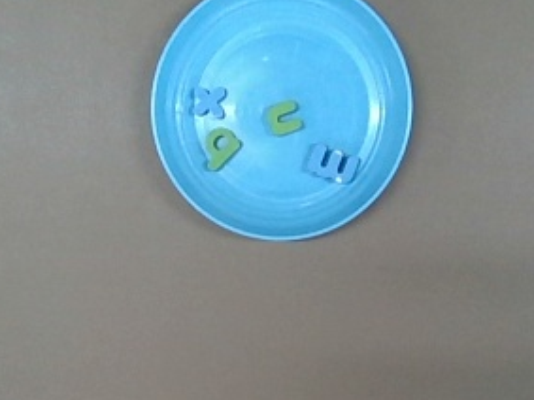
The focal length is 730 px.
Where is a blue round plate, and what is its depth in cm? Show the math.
Pixel: (282, 104)
Endpoints: (153, 106), (412, 106)
Size in pixels = 412 - 153 = 259 px
True size ~ 19.9 cm
Distance from the camera = focal length * true size / size in pixels = 730 * 19.9 / 259 = 56.1 cm
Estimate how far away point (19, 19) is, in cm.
57.6
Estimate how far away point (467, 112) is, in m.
0.580
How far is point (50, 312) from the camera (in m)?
0.615
